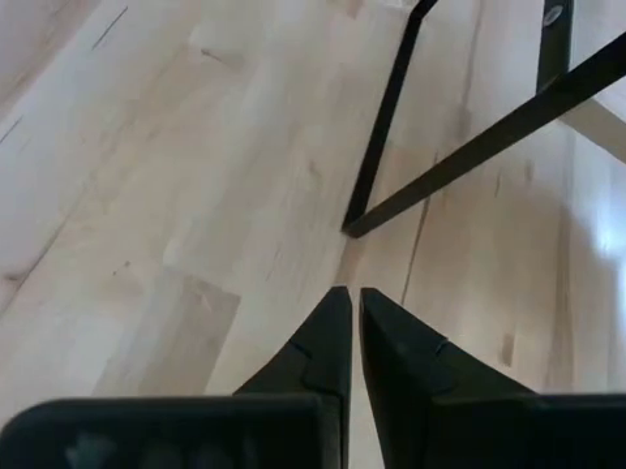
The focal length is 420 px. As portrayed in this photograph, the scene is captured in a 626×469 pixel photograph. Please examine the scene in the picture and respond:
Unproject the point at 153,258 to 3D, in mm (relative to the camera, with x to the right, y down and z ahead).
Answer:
(-76, 11, 205)

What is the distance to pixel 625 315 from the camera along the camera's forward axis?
12.79 inches

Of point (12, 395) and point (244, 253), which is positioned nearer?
point (12, 395)

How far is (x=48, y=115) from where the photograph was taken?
0.206 metres

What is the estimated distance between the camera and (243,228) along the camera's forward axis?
227mm

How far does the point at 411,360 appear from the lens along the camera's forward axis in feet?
0.225

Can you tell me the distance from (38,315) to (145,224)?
0.059 meters

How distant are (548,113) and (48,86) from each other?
221mm

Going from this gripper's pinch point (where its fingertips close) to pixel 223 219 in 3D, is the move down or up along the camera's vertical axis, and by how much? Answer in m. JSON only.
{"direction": "up", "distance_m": 0.026}

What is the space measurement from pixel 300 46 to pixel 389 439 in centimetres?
25.8

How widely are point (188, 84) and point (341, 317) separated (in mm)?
198

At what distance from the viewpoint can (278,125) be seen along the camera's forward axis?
0.254 meters

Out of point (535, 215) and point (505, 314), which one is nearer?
point (505, 314)

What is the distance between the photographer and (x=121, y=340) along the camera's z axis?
7.49 inches

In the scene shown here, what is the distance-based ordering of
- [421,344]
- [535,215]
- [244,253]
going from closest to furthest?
[421,344], [244,253], [535,215]

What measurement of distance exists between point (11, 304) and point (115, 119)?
3.91 inches

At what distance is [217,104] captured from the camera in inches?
9.53

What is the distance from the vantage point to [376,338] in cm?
8.5

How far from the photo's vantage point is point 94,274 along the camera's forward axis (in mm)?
194

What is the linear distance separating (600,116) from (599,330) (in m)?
0.246

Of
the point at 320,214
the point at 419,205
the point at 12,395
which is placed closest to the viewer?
the point at 12,395

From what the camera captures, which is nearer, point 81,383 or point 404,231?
point 81,383

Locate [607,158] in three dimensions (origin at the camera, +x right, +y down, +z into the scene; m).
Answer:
(0.270, -0.070, 0.380)

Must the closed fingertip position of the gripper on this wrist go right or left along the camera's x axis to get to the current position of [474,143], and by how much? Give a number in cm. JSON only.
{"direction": "right", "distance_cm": 4.5}

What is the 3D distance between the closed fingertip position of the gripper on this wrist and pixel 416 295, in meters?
0.157

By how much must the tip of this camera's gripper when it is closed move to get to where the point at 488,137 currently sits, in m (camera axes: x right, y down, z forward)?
(0.048, -0.051, 0.037)

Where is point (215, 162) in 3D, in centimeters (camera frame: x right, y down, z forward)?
(-5.2, -3.9, 23.2)
